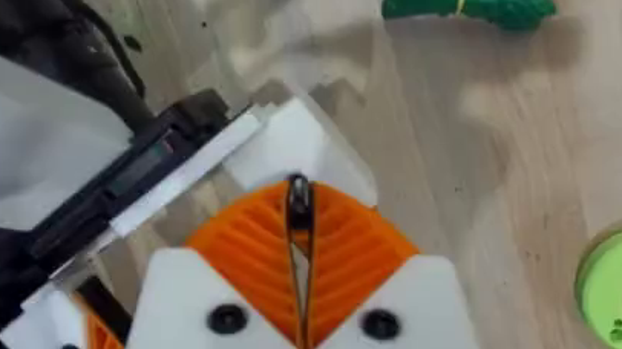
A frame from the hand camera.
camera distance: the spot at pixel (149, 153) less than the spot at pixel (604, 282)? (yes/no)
Yes
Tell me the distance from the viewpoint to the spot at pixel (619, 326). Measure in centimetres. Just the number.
37.7
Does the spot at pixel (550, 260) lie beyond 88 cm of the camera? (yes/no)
No
